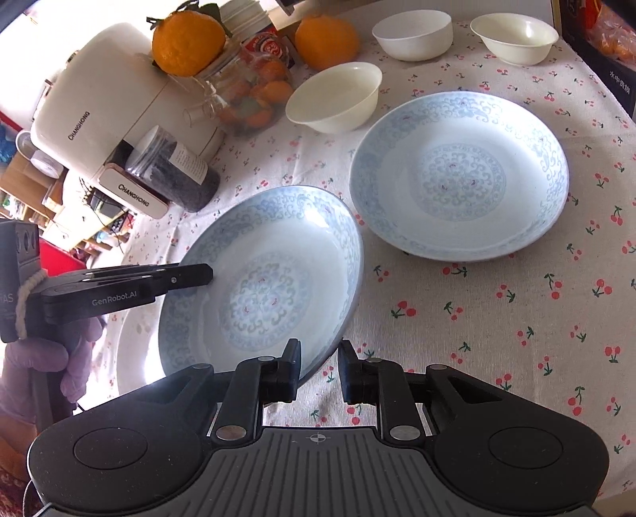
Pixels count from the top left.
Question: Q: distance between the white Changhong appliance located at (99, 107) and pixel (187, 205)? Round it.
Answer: 20 cm

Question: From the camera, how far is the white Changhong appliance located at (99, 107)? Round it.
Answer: 27 cm

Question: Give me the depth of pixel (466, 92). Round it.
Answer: 21 cm

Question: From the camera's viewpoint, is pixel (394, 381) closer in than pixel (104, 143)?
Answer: yes

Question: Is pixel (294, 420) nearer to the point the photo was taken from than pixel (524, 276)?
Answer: no

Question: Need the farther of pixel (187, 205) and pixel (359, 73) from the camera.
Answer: pixel (187, 205)

